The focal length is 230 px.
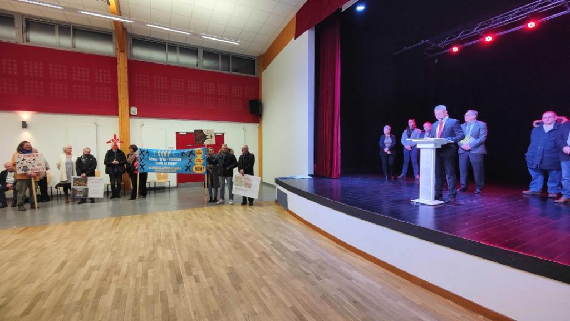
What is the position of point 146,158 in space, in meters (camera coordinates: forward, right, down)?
(5.61, -3.33, -0.05)

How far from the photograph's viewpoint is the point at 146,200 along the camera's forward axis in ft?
18.2

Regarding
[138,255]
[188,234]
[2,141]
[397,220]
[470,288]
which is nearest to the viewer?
[470,288]

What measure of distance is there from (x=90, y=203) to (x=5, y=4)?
5.19 metres

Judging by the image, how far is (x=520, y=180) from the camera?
484 centimetres

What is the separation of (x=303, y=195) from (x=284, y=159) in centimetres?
319

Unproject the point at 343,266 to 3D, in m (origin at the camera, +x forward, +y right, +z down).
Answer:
(2.37, 0.59, 1.07)

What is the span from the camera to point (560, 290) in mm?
1340

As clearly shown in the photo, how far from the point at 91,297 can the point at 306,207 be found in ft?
8.76

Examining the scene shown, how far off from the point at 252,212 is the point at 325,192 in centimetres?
157

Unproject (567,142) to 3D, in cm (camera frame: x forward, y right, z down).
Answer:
(326, 393, -24)

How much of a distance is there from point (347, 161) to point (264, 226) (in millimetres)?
4620

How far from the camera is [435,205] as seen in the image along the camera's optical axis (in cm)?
284

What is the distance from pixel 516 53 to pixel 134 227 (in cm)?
772

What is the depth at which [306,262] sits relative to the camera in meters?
2.45

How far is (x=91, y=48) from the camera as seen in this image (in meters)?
6.60

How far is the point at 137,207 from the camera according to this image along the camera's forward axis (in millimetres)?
4871

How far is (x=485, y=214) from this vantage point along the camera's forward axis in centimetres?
250

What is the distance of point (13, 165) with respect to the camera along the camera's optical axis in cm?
468

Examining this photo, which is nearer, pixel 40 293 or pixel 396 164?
pixel 40 293

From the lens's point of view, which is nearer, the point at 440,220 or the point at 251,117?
the point at 440,220

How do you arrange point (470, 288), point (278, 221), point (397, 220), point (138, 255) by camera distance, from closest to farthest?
point (470, 288) < point (397, 220) < point (138, 255) < point (278, 221)

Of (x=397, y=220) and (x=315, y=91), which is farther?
(x=315, y=91)
